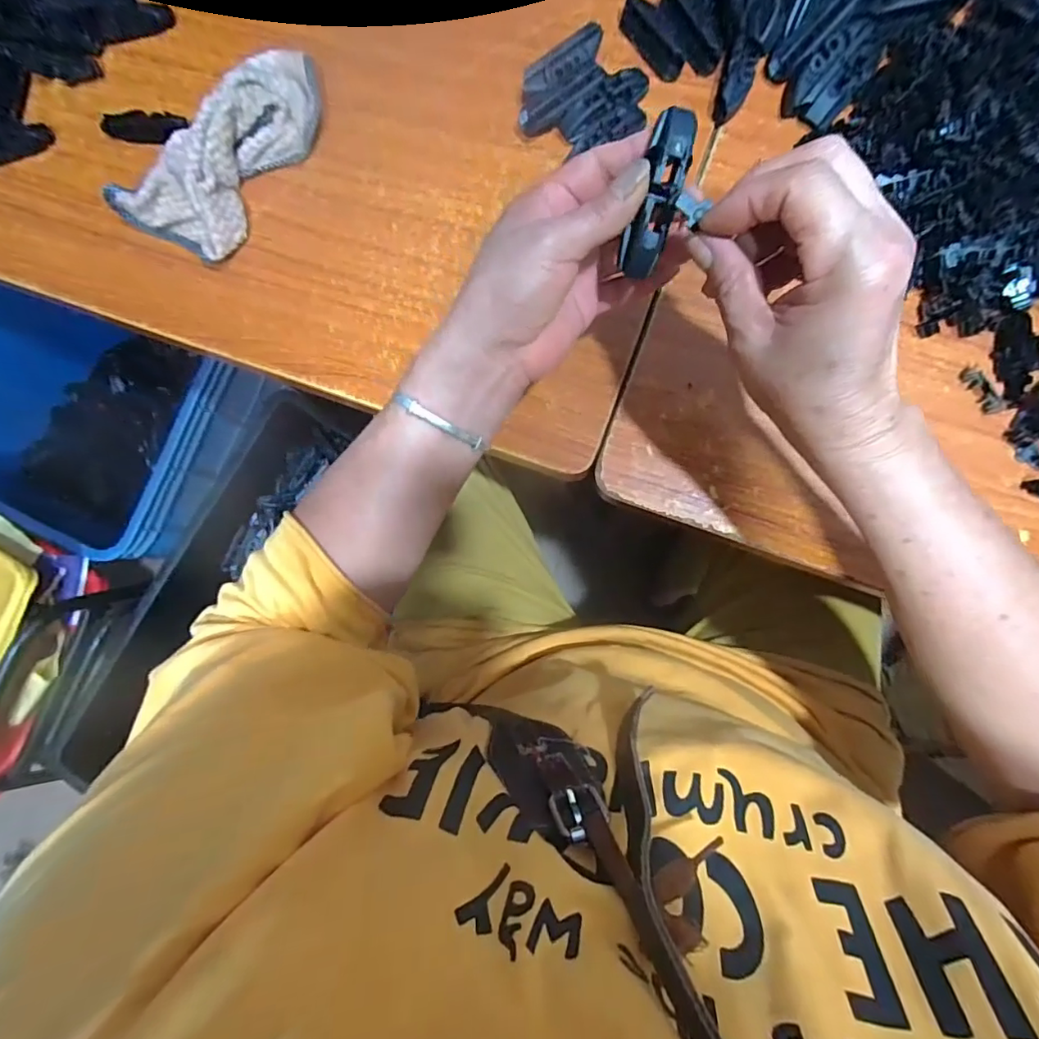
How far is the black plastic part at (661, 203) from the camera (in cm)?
26.1
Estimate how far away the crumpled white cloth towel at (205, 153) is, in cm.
41.2
